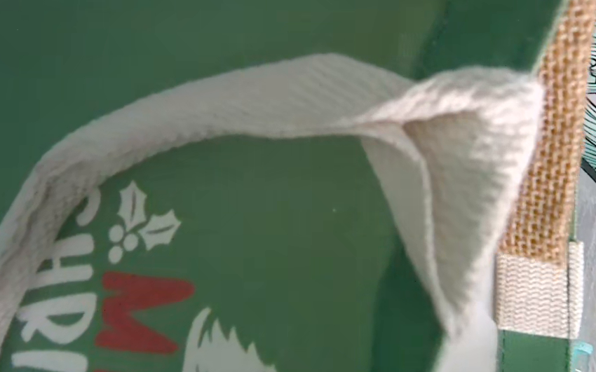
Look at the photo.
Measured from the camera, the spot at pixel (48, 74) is 154 millimeters away.
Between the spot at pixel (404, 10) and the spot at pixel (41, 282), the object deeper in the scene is the spot at pixel (41, 282).
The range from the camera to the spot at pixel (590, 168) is 757 millimeters.
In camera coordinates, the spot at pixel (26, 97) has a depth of 157 millimeters.
